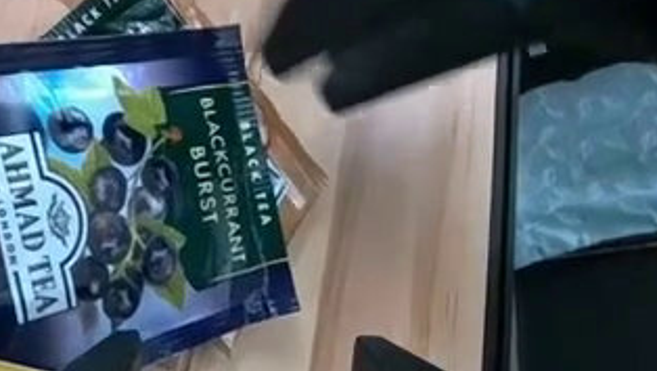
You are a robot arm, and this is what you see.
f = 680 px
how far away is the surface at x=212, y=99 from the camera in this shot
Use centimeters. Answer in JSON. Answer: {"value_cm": 14.8}
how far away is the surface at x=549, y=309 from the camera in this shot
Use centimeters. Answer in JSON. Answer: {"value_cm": 219.8}
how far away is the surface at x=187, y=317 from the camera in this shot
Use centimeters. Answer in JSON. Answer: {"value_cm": 13.8}
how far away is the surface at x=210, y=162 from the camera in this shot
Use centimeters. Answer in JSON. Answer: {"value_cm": 14.5}
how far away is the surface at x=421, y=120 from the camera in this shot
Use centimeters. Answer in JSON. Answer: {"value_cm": 25.6}
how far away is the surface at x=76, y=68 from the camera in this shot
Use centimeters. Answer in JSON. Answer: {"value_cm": 12.5}
